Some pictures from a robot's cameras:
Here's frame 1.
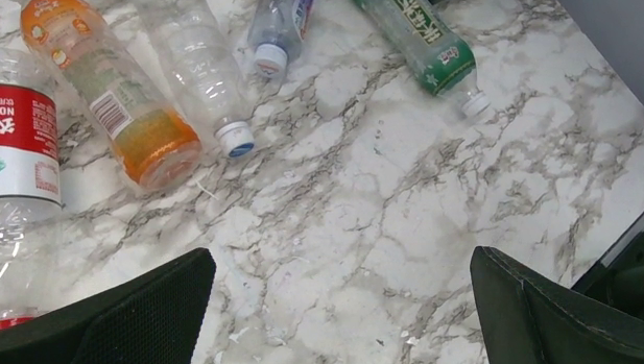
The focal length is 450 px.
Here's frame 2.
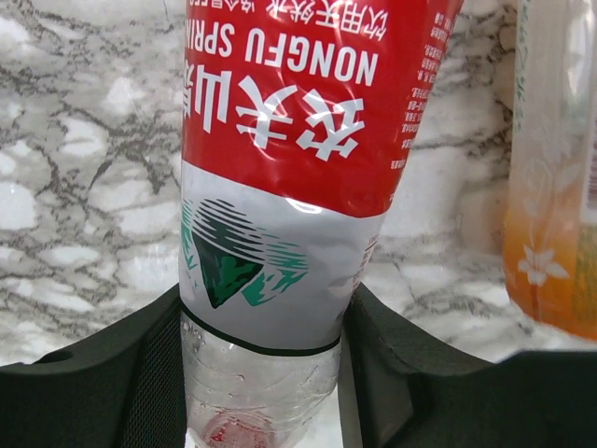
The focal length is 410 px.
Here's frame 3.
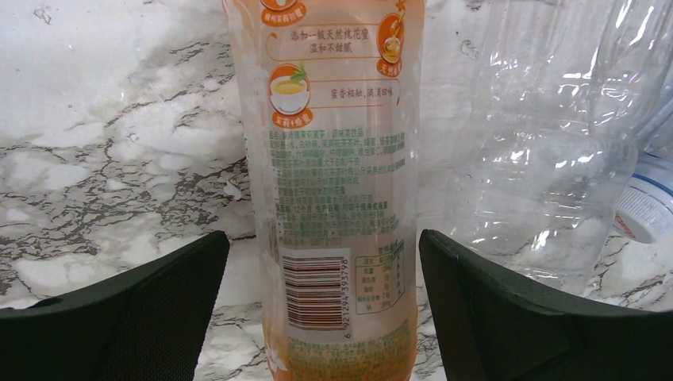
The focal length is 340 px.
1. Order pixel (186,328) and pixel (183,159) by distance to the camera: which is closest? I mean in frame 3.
pixel (186,328)
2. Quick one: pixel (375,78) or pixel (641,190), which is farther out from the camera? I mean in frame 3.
pixel (641,190)
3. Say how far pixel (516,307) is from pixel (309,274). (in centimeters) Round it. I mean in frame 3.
6
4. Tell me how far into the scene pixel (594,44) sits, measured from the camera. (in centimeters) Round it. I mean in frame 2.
10
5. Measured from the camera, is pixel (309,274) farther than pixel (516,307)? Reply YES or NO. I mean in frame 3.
YES
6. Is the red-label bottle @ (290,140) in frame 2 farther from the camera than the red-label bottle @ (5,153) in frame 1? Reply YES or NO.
NO
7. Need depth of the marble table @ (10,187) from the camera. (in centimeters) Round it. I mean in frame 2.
16
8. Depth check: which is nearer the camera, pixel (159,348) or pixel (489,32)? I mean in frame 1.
pixel (159,348)
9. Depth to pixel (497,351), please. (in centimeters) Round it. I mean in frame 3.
8
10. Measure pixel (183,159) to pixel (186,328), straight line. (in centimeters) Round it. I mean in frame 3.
8
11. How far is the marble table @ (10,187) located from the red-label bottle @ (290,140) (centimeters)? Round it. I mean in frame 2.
14
